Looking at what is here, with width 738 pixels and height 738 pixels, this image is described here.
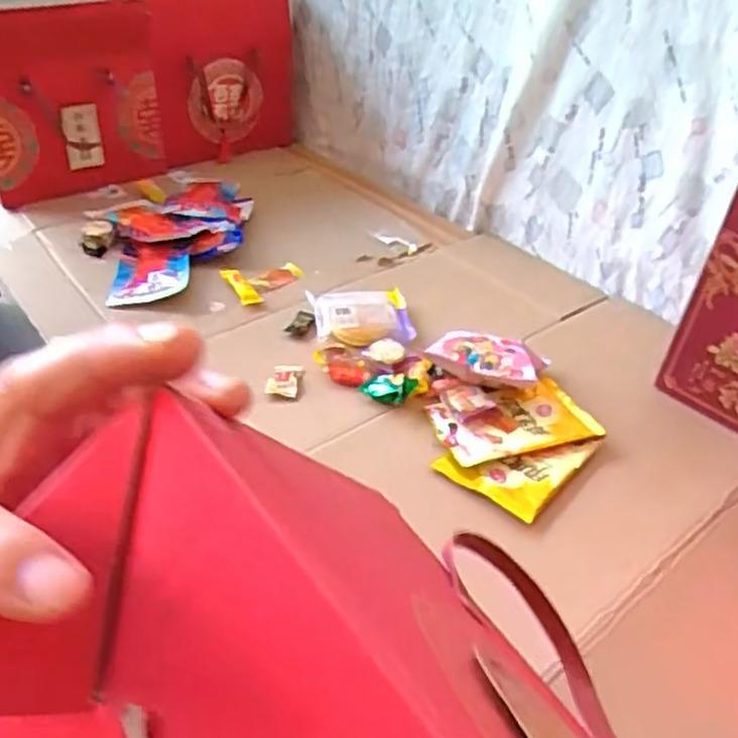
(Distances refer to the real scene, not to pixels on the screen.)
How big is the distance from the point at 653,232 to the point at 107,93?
792 millimetres

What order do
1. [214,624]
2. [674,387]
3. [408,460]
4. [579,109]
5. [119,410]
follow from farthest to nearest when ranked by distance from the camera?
[579,109] → [674,387] → [408,460] → [119,410] → [214,624]

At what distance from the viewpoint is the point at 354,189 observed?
3.888 feet

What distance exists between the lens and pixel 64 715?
159mm

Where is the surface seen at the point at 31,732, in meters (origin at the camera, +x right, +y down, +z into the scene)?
(-0.077, 0.083, 0.159)

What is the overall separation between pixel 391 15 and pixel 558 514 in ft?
2.88

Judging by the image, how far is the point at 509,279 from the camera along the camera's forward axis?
951 mm

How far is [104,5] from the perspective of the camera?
997mm

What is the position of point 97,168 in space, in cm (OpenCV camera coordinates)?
(-42.9, -31.6, 109.7)

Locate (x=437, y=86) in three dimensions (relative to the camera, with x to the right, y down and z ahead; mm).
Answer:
(104, -431, 1058)

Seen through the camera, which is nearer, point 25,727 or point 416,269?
point 25,727

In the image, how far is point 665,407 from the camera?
2.443 ft

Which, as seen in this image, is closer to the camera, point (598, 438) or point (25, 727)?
point (25, 727)

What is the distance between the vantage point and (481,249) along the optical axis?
1029 millimetres

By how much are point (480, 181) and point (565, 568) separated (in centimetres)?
65.8

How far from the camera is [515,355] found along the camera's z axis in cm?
72.6

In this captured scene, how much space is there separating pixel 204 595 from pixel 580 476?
1.808 feet

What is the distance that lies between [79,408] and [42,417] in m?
0.01

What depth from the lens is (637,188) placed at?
0.85 m

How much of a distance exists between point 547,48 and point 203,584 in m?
0.89

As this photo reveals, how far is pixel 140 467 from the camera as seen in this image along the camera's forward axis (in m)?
0.17

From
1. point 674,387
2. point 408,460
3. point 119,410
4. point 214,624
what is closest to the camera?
point 214,624

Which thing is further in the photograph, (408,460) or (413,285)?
(413,285)
